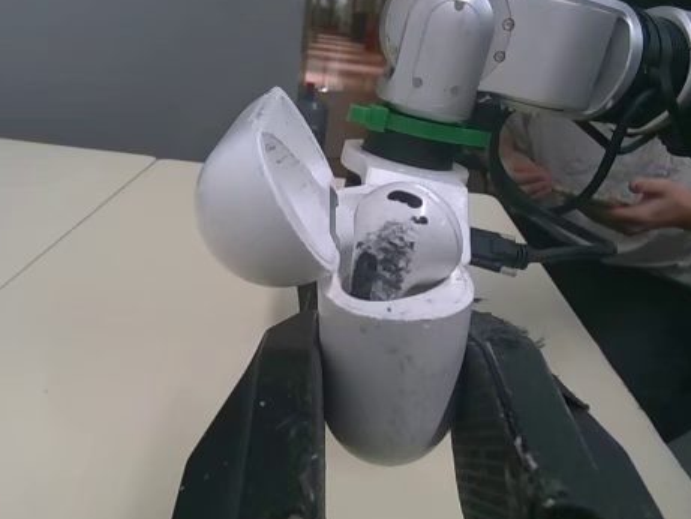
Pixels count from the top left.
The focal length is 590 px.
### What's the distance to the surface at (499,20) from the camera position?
27 centimetres.

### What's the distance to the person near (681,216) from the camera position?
88 centimetres.

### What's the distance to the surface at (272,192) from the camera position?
7 centimetres.

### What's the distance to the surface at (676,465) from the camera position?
30 centimetres.

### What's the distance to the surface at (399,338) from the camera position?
7 centimetres.

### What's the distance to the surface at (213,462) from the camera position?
6 centimetres.

